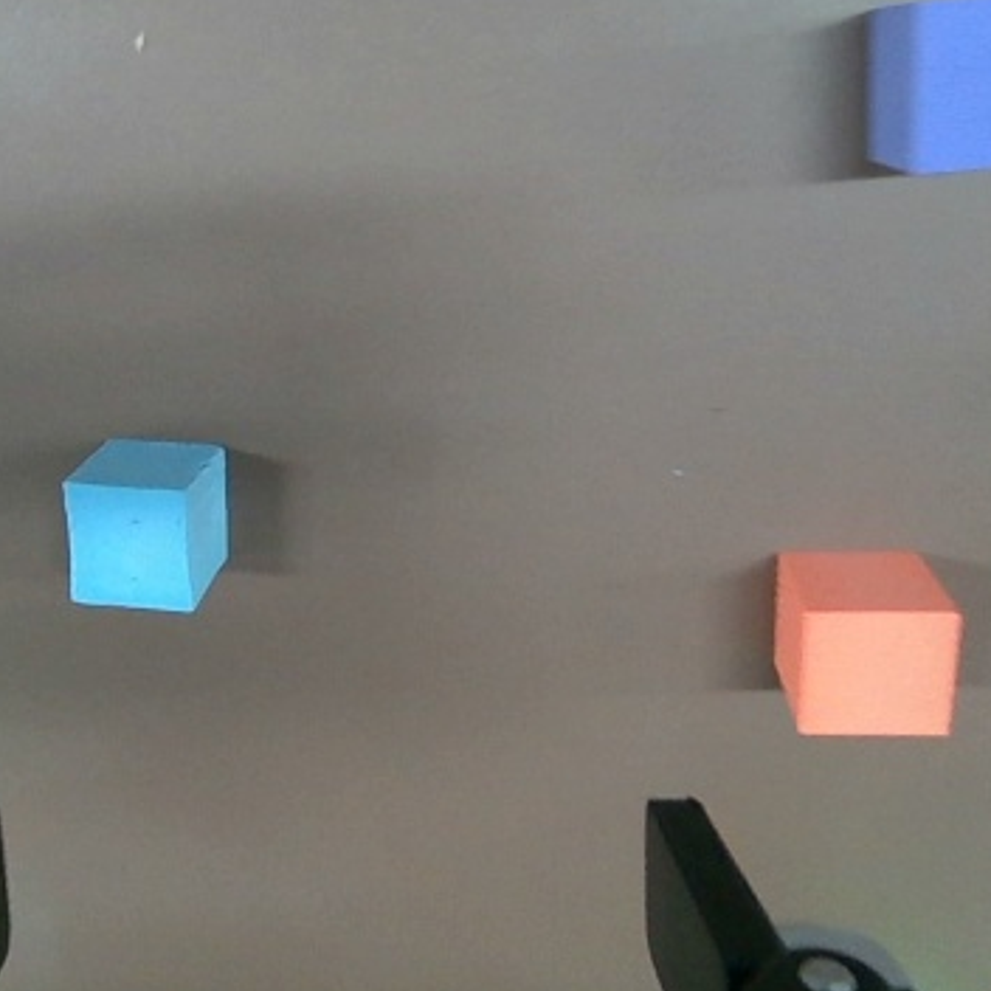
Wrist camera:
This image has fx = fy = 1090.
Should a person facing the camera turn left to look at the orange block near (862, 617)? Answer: yes
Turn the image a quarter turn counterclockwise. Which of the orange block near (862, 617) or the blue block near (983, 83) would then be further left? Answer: the blue block
